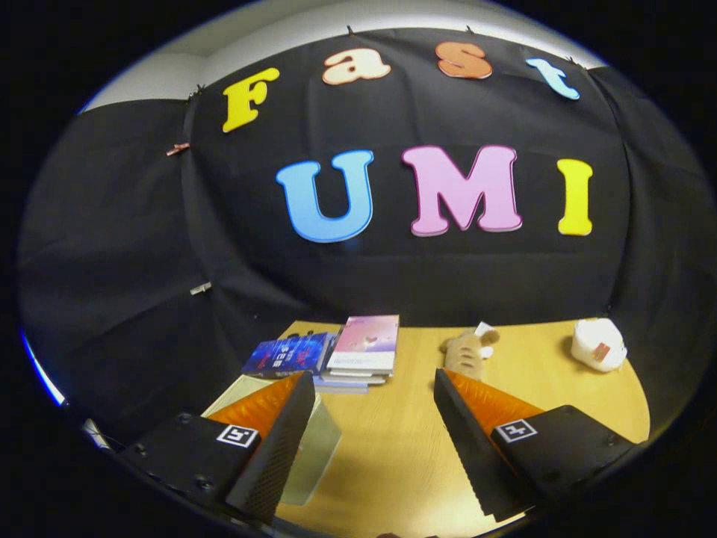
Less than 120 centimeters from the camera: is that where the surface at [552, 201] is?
Yes.

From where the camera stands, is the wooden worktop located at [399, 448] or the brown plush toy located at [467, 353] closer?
The wooden worktop.

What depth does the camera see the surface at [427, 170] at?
65.9 centimeters.

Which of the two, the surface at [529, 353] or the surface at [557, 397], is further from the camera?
The surface at [529, 353].

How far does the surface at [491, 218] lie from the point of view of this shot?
65.8 centimeters.

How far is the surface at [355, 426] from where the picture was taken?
42.8 centimeters.

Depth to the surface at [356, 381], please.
52.4 centimeters.

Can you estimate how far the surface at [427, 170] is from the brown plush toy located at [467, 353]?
59.3 centimeters.

